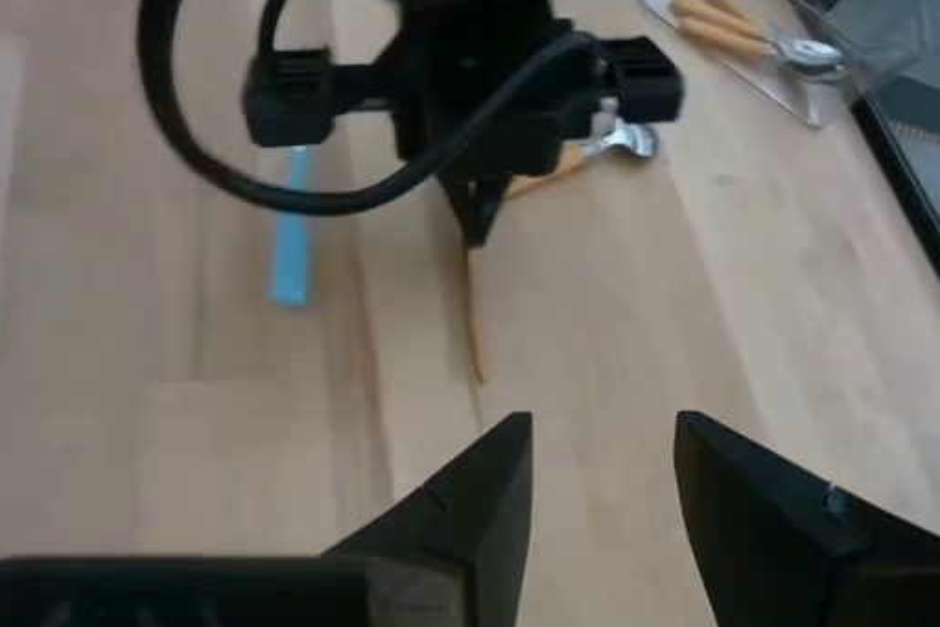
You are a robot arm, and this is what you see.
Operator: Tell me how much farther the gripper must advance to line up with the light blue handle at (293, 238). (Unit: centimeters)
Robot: 18.4
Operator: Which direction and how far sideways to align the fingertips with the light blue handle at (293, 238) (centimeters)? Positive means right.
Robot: -13.3
